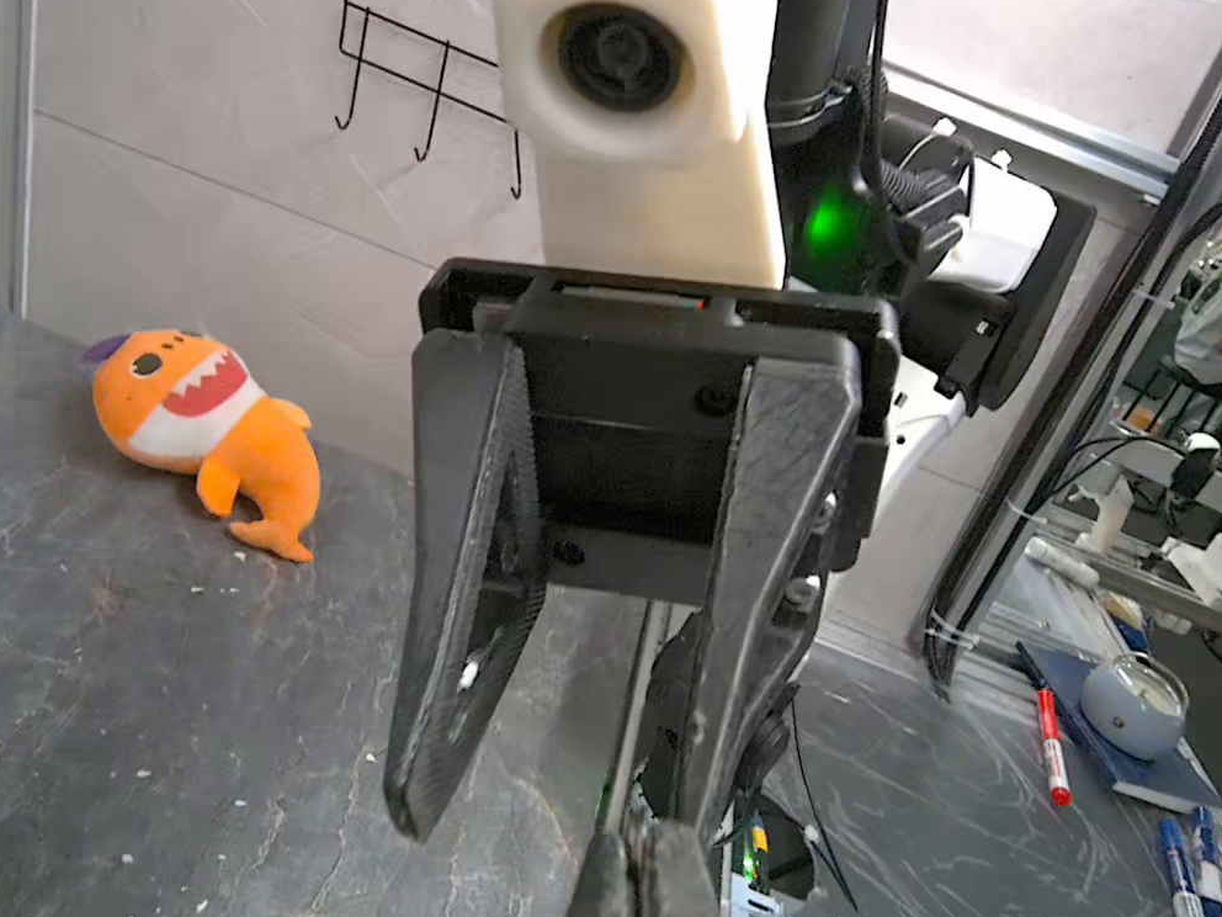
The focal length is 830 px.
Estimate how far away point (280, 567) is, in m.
0.649
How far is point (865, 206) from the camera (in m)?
0.268
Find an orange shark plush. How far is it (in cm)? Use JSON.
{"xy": [189, 415], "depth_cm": 66.0}
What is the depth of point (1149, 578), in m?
1.179
